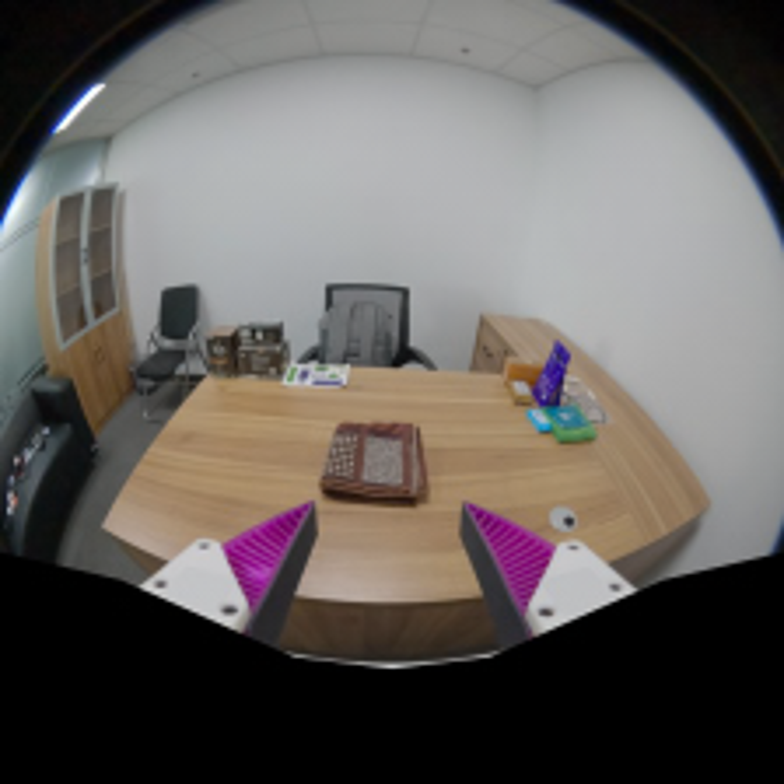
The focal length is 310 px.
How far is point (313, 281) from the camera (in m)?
1.850
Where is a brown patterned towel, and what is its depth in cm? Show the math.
Position in the image: (376, 460)
Endpoints: (327, 462), (421, 462)
Span in pixels = 421 − 327 = 94 px
Actual span ≈ 18.0 cm
Depth = focal length × actual span / span in pixels = 310 × 18.0 / 94 = 59.4 cm
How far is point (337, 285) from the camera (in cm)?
143.8
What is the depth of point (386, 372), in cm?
96.0
